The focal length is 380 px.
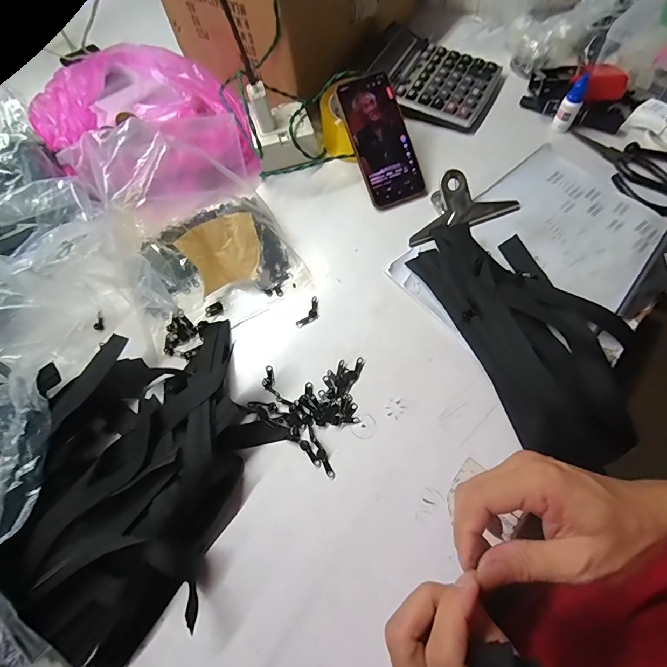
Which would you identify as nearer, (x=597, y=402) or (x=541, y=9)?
(x=597, y=402)

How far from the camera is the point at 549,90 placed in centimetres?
54.1

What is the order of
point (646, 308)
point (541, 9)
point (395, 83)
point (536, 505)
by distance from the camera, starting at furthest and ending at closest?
point (541, 9), point (395, 83), point (646, 308), point (536, 505)

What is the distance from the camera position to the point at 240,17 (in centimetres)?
51.1

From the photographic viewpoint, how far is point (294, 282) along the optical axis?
18.71 inches

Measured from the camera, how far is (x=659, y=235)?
455mm

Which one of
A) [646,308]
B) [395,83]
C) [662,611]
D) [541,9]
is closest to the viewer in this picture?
[662,611]

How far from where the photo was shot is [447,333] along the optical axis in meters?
0.422

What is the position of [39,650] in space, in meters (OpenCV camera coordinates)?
(-0.210, 0.227, 0.273)

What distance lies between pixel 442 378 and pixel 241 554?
0.842ft

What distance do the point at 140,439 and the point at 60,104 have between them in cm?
44.6

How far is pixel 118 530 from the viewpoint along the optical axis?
32.9 centimetres

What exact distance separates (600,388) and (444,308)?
0.550ft

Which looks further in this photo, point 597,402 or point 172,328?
point 172,328

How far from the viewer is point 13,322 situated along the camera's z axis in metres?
0.430

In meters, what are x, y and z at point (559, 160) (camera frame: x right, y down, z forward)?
(0.302, -0.231, 0.511)

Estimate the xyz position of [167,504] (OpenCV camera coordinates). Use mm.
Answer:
(-147, 151, 337)

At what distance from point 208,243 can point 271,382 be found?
0.593 feet

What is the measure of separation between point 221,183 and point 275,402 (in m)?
0.322

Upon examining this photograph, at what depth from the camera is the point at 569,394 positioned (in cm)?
35.9

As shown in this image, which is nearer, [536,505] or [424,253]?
[536,505]

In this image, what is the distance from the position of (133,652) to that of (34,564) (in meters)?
0.112

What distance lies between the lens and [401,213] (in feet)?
1.666
